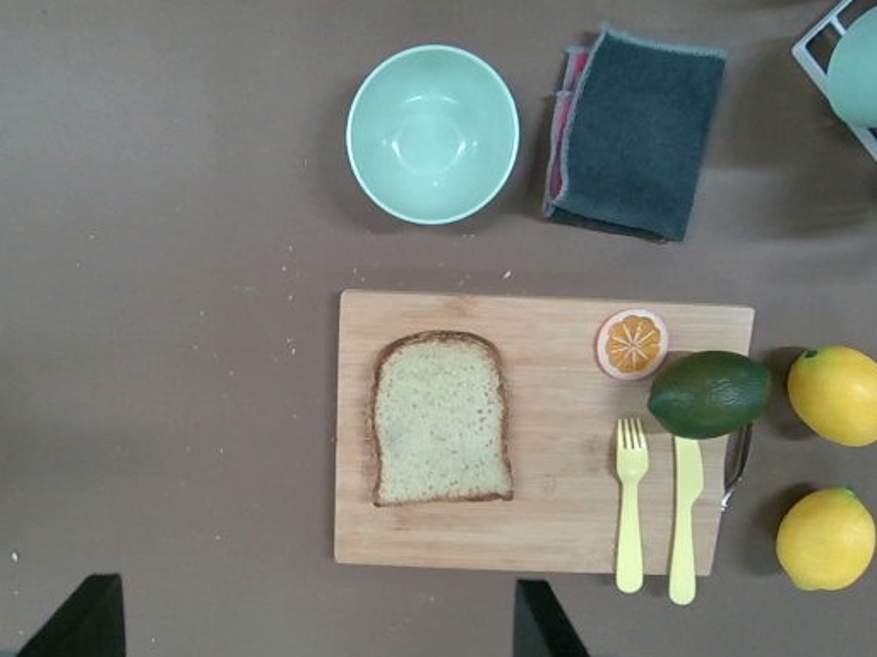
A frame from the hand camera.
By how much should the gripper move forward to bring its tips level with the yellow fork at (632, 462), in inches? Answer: 14.5 in
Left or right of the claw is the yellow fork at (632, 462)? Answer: right
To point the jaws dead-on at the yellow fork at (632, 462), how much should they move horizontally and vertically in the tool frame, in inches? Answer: right 9.0 in, then down 2.9 in
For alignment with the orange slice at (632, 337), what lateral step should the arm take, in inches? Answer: right 8.8 in
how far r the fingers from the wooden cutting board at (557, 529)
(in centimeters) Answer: 44.6 cm
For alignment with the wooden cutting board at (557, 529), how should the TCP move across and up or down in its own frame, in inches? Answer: right 6.9 in, then down 5.4 in
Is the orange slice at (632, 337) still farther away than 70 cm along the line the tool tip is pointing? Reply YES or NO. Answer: NO
